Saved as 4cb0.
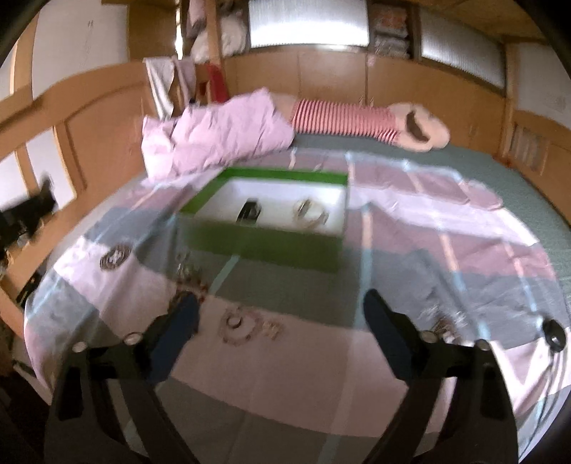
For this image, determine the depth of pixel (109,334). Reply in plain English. Roughly 222 millimeters.
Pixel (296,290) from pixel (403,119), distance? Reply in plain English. Approximately 958 millimeters.
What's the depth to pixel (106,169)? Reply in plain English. Looks like 509 millimeters.
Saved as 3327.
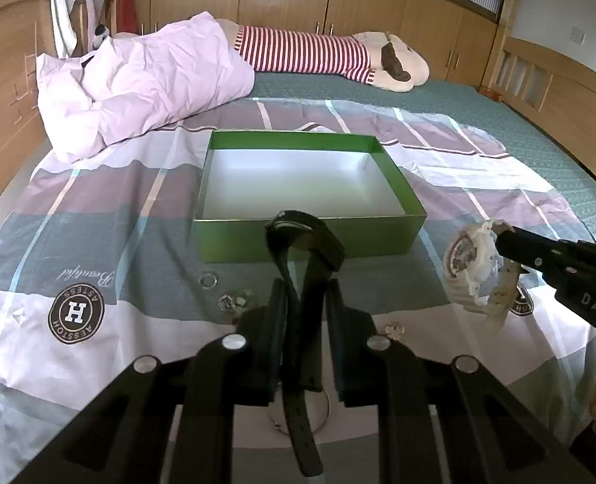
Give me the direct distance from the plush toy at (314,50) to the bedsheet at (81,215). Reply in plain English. ~929 millimeters
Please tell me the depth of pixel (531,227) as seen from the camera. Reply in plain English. Approximately 455 millimeters.
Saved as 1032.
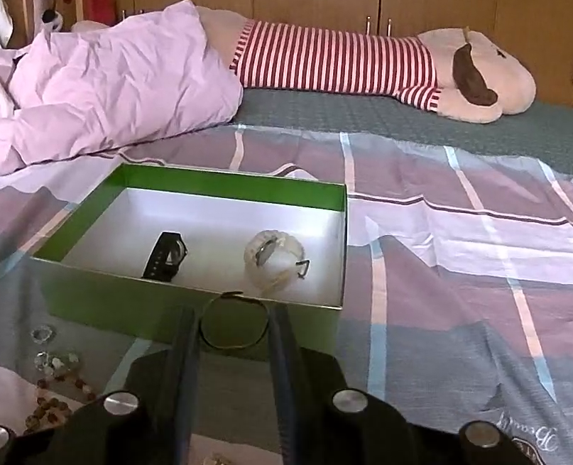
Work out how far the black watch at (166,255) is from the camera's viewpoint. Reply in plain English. The black watch at (166,255) sits about 431 millimeters away.
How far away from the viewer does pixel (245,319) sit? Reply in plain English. Around 341 millimeters.
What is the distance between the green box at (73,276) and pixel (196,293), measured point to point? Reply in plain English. Straight line: 112 millimeters.
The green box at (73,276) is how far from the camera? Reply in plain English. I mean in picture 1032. Roughly 340 millimeters from the viewpoint.
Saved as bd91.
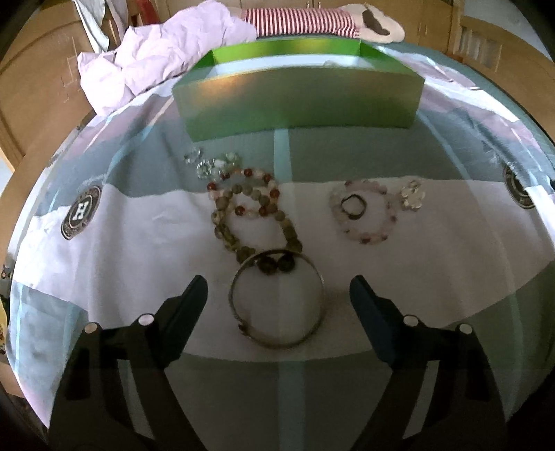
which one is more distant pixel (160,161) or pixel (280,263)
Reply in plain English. Pixel (160,161) is farther.
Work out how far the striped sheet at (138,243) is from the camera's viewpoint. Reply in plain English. Close to 149 millimeters.
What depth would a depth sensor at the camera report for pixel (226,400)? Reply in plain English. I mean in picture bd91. Maybe 87 millimeters.
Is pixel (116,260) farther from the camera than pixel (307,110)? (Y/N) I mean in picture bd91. N
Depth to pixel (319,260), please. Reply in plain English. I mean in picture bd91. Somewhere near 133 millimeters.
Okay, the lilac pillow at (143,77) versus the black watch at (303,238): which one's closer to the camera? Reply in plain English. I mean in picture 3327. It looks like the black watch is nearer.
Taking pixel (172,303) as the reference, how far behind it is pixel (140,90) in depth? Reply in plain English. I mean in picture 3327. Pixel (140,90) is 190 millimeters farther back.
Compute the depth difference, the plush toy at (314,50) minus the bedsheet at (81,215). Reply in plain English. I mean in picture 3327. 533 millimeters behind.
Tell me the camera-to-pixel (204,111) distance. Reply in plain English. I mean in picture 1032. Its depth is about 760 millimeters.
